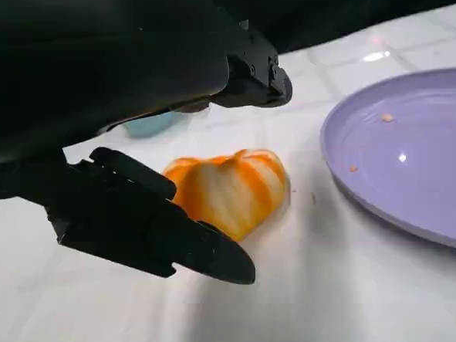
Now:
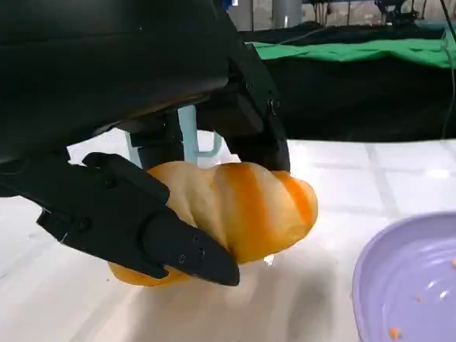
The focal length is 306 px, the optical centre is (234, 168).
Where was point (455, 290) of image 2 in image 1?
[386, 135]
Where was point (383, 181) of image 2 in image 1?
[325, 77]
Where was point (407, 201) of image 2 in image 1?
[346, 86]
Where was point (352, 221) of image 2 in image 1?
[310, 113]
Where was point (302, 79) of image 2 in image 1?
[232, 3]
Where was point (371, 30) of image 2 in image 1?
out of view
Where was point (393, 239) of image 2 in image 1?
[341, 113]
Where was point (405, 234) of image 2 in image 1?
[348, 107]
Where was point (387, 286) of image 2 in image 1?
[343, 144]
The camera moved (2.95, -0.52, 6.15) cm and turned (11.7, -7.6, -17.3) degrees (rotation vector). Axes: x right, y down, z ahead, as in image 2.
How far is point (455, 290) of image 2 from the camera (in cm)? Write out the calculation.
Same point in image 1: (386, 135)
Lens distortion: too large to triangulate
Depth ≈ 17.0 cm
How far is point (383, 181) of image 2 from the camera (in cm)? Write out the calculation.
Same point in image 1: (325, 77)
Lens distortion: small
With the camera's turn undone = (325, 77) rotated by (-11.7, 7.6, 17.3) degrees = (382, 176)
Shift in y = 176 − 181 = -5 px, too small to triangulate
Depth ≈ 30.9 cm
